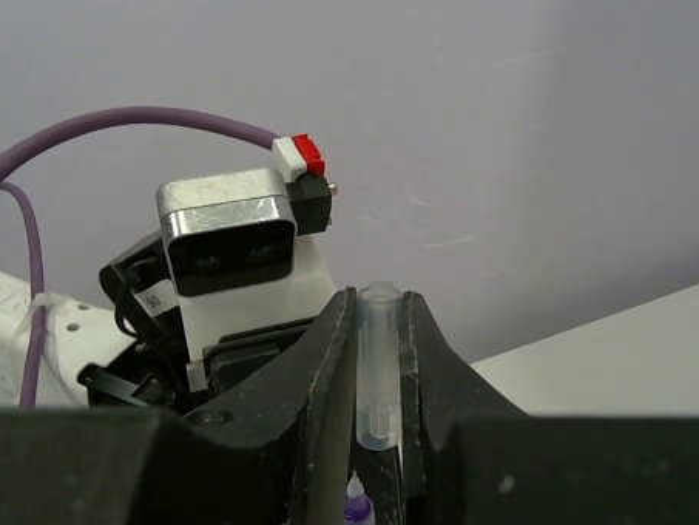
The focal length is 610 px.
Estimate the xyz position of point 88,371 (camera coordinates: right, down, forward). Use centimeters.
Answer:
(-14.0, 5.8, 34.1)

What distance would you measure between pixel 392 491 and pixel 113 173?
23.02 inches

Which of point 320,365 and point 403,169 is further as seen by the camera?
point 403,169

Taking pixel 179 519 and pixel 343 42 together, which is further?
pixel 343 42

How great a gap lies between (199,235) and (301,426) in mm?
125

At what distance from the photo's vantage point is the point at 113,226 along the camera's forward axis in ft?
2.315

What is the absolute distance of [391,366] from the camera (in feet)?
0.459

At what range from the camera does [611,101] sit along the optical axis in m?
0.657

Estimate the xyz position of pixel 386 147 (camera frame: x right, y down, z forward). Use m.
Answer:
(0.043, -0.130, 0.682)

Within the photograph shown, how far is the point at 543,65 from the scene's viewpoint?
0.643m

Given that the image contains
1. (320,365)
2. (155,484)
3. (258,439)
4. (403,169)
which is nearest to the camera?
(155,484)

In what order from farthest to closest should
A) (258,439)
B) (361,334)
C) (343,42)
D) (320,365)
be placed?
(343,42) > (361,334) > (320,365) > (258,439)

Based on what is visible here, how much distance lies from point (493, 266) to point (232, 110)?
0.357 meters

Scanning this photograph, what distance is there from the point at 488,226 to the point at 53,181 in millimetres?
493

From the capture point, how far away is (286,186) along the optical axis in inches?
8.27

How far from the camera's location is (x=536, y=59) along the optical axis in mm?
640

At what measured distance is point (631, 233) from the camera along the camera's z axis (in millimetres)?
721

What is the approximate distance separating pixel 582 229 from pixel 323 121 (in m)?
0.339

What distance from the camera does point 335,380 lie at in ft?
0.322

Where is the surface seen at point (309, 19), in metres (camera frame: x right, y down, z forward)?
(-0.041, -0.253, 0.626)

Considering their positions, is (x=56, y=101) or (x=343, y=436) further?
(x=56, y=101)

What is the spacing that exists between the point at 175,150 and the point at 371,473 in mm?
547

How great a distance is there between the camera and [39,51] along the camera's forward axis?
63.9cm
